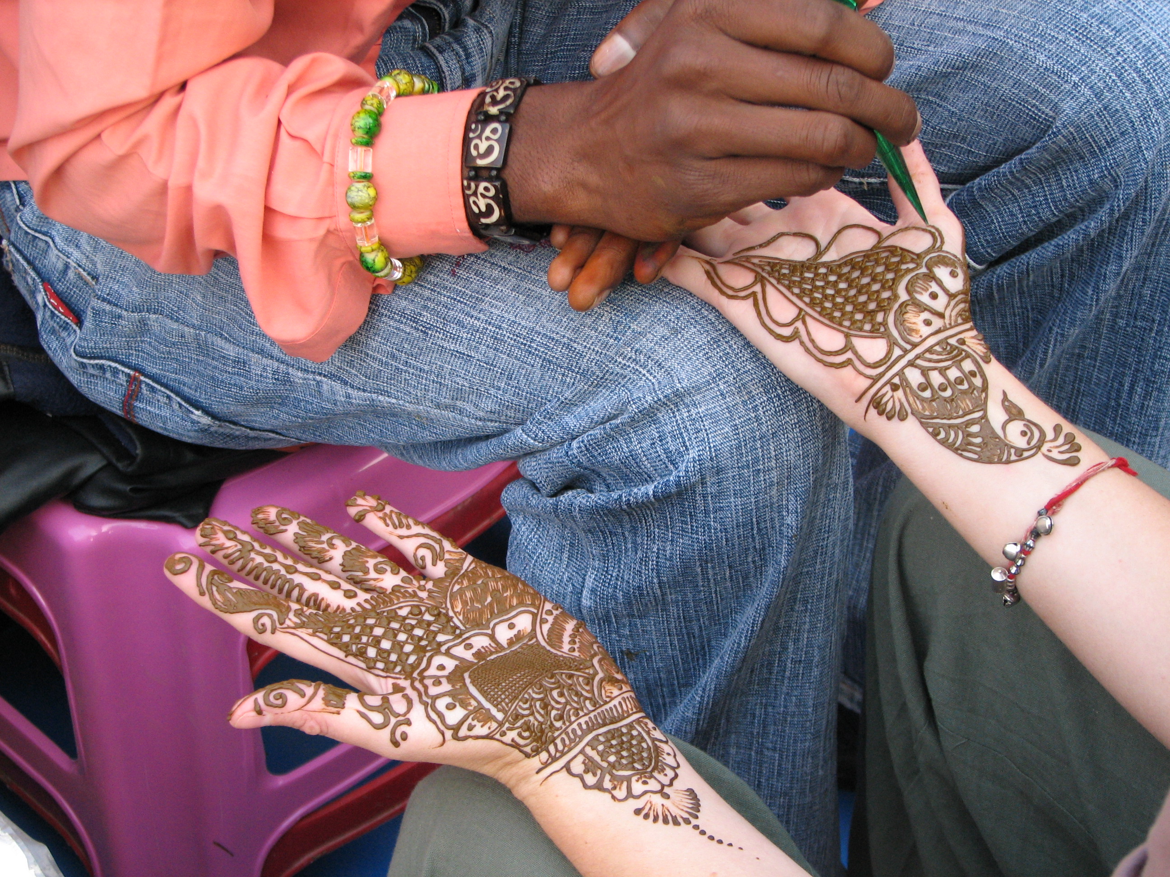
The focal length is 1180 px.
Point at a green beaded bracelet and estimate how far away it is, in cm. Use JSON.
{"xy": [364, 173], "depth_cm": 47.4}
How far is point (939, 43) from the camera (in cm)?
58.1
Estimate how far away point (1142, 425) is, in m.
0.655
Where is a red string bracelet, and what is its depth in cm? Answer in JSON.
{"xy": [1042, 530], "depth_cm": 44.9}
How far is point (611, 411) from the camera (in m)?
0.497
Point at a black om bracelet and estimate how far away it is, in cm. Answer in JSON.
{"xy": [493, 163], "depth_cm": 47.4}
